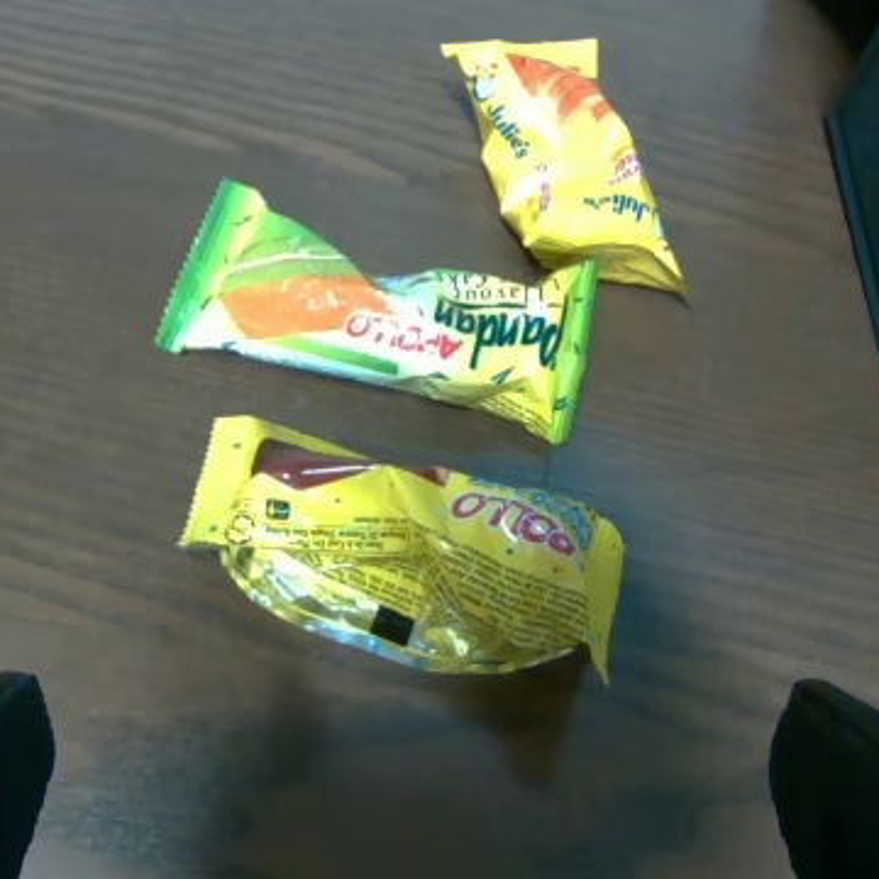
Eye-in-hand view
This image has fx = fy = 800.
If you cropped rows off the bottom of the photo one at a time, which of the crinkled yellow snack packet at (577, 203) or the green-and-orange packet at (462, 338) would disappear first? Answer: the green-and-orange packet
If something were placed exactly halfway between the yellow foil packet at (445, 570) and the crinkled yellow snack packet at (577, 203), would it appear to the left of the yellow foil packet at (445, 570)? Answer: no
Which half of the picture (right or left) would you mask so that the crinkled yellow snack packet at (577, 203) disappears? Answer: right
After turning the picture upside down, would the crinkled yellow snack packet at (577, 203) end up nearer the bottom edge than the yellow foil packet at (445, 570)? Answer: yes
